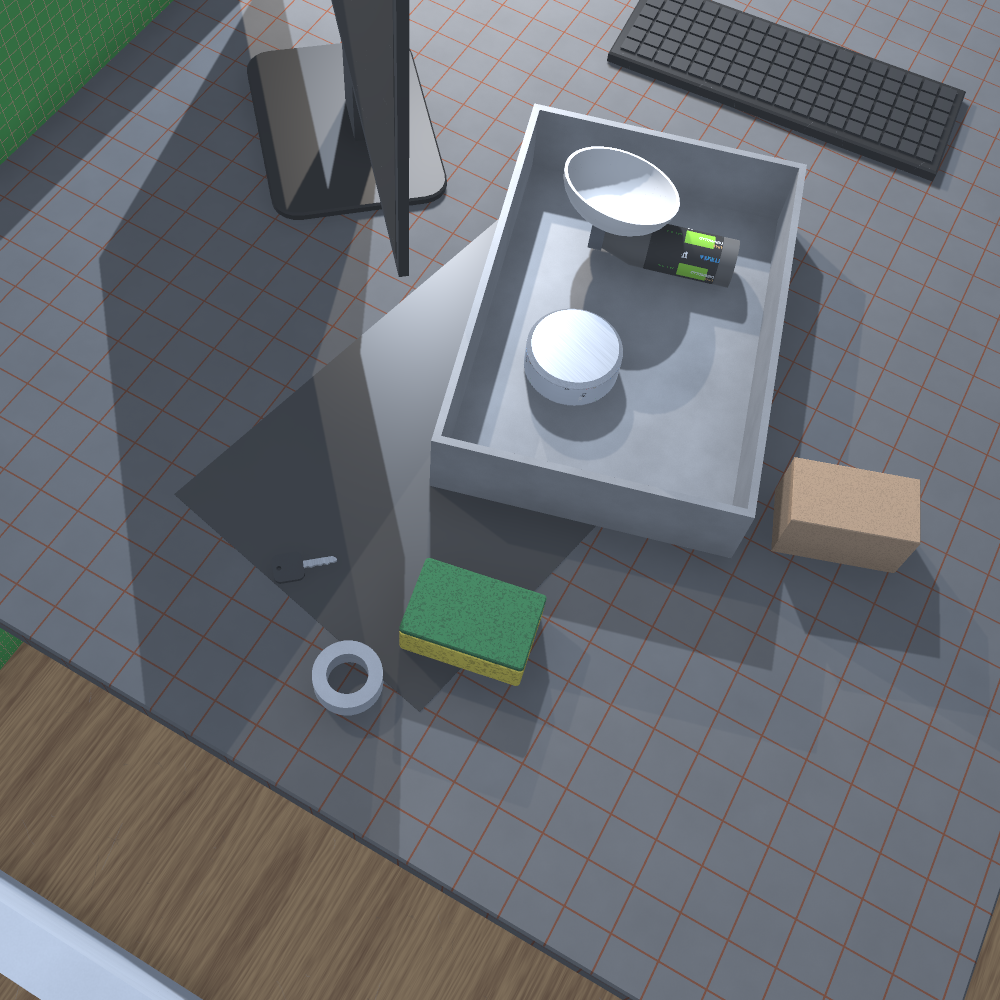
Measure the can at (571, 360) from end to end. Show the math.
True size ≈ 8.8 cm
Edge pixels: (561, 403), (584, 310)
Size in pixels = √((584 − 561)² + (403 − 310)²) = 96 px
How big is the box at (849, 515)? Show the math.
True size ≈ 11.8 cm
Edge pixels: (774, 502), (920, 528)
Size in pixels = √((920 − 774)² + (528 − 502)²) = 148 px
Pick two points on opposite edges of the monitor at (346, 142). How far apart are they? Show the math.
True size ≈ 17.0 cm
Edge pixels: (263, 159), (431, 125)
Size in pixels = √((431 − 263)² + (159 − 125)²) = 171 px
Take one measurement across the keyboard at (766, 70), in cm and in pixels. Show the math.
True size ≈ 35.6 cm
Edge pixels: (627, 21), (949, 136)
Size in pixels = √((949 − 627)² + (136 − 21)²) = 342 px
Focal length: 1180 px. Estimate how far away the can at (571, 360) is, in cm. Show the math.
Distance = focal length × true size / size in pixels = 1180 × 8.8 / 96 = 108.2 cm
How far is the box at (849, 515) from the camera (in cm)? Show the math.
Distance = focal length × true size / size in pixels = 1180 × 11.8 / 148 = 94.1 cm
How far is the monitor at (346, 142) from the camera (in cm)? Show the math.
Distance = focal length × true size / size in pixels = 1180 × 17.0 / 171 = 117.3 cm
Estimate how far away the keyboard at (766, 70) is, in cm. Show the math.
Distance = focal length × true size / size in pixels = 1180 × 35.6 / 342 = 122.8 cm
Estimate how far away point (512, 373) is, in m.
1.051
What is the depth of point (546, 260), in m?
1.112
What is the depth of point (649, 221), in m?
1.079
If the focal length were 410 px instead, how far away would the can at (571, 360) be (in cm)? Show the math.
Distance = focal length × true size / size in pixels = 410 × 8.8 / 96 = 37.6 cm
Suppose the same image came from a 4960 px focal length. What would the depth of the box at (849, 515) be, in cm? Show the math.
Distance = focal length × true size / size in pixels = 4960 × 11.8 / 148 = 395.5 cm
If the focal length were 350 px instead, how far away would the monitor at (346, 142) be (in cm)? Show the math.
Distance = focal length × true size / size in pixels = 350 × 17.0 / 171 = 34.8 cm
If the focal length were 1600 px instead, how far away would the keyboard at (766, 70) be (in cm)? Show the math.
Distance = focal length × true size / size in pixels = 1600 × 35.6 / 342 = 166.5 cm
